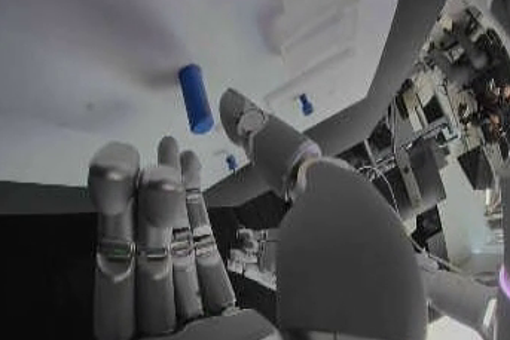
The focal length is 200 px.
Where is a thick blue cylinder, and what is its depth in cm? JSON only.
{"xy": [192, 79], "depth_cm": 12.5}
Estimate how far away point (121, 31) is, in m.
0.09
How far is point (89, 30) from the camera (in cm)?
7.5
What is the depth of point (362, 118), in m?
0.42
